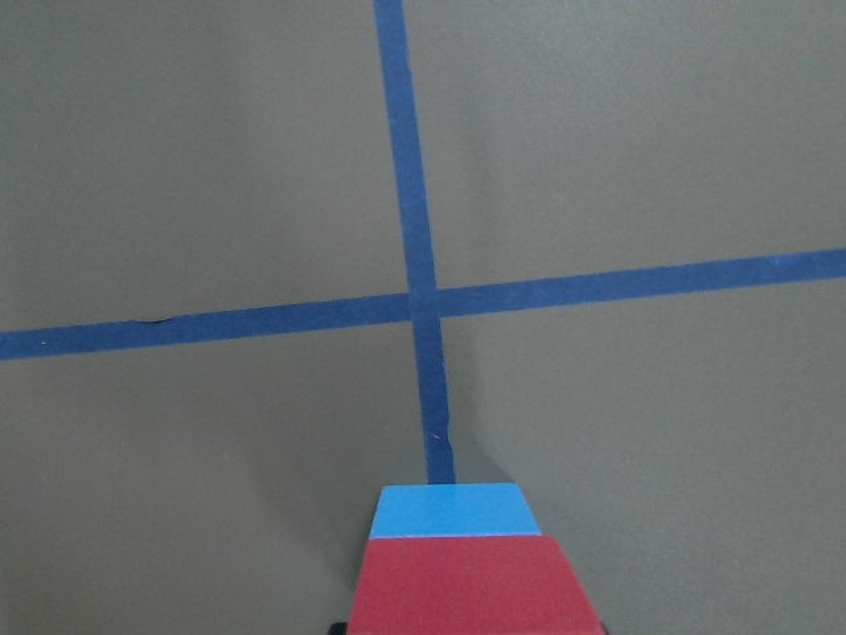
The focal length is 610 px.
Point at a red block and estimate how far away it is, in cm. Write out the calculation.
Position in the image: (504, 585)
Endpoints: (357, 585), (579, 585)
Size in the image = 579 - 357 = 222 px
True size ≈ 5.1 cm
Distance = focal length × true size / size in the image = 610 × 5.1 / 222 = 14.0 cm
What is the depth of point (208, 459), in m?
0.222
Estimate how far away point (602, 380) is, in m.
0.219
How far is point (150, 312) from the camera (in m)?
0.221
